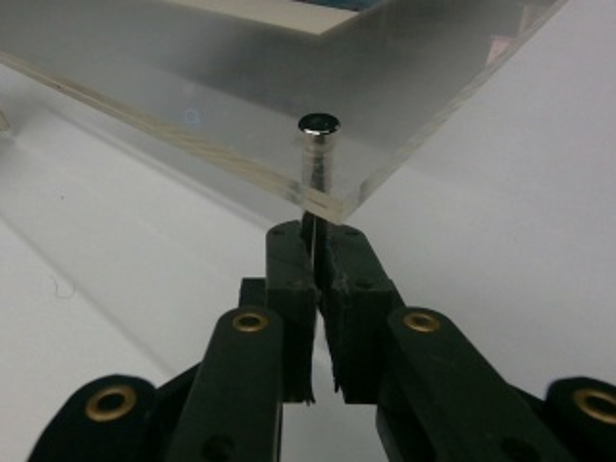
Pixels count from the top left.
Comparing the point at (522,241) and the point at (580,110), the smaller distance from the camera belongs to the point at (522,241).
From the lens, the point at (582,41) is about 20.6 cm away.
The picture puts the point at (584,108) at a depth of 18.0 cm.
